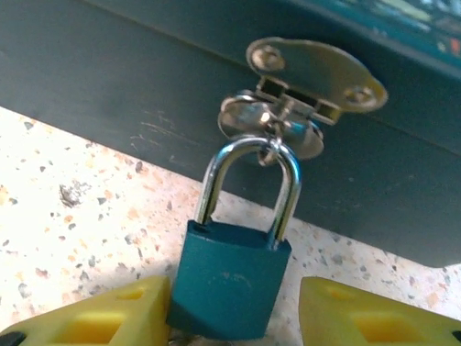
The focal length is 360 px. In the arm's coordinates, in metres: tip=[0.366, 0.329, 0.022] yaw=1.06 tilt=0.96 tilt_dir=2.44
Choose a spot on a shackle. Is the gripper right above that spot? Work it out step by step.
Shackle: at (242, 144)
Going straight down, the gripper lands at: (235, 294)
Error right in the image ≈ -0.007 m
Error up in the image ≈ 0.027 m
Image right, in the arm's axes = (cos(yaw), sin(yaw)) = (cos(1.06), sin(1.06)) = (0.489, 0.872)
Image up, in the arm's axes = (-sin(yaw), cos(yaw)) = (-0.872, 0.489)
Move = error right × image right + error up × image up = -0.007 × (0.489, 0.872) + 0.027 × (-0.872, 0.489) = (-0.027, 0.007) m
Target = tip + move = (0.366, 0.329) + (-0.027, 0.007) = (0.339, 0.336) m
Distance to move = √((-0.027)² + 0.007²) = 0.028 m
Lined up (within 0.02 m)? 0.028 ≥ 0.02, so no
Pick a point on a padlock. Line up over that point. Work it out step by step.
Padlock: at (232, 267)
Going straight down, the gripper lands at: (235, 294)
Error right in the image ≈ -0.005 m
Error up in the image ≈ 0.004 m
Image right, in the arm's axes = (cos(yaw), sin(yaw)) = (cos(1.06), sin(1.06)) = (0.489, 0.872)
Image up, in the arm's axes = (-sin(yaw), cos(yaw)) = (-0.872, 0.489)
Move = error right × image right + error up × image up = -0.005 × (0.489, 0.872) + 0.004 × (-0.872, 0.489) = (-0.006, -0.002) m
Target = tip + move = (0.366, 0.329) + (-0.006, -0.002) = (0.360, 0.327) m
Distance to move = √((-0.006)² + (-0.002)²) = 0.006 m
Lined up before moving (within 0.02 m)? 0.006 < 0.02, so yes
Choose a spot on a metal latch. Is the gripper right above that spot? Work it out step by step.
Metal latch: at (312, 82)
Going straight down, the gripper lands at: (235, 294)
Error right in the image ≈ -0.001 m
Error up in the image ≈ 0.027 m
Image right, in the arm's axes = (cos(yaw), sin(yaw)) = (cos(1.06), sin(1.06)) = (0.489, 0.872)
Image up, in the arm's axes = (-sin(yaw), cos(yaw)) = (-0.872, 0.489)
Move = error right × image right + error up × image up = -0.001 × (0.489, 0.872) + 0.027 × (-0.872, 0.489) = (-0.024, 0.012) m
Target = tip + move = (0.366, 0.329) + (-0.024, 0.012) = (0.342, 0.341) m
Distance to move = √((-0.024)² + 0.012²) = 0.027 m
Lined up (within 0.02 m)? 0.027 ≥ 0.02, so no
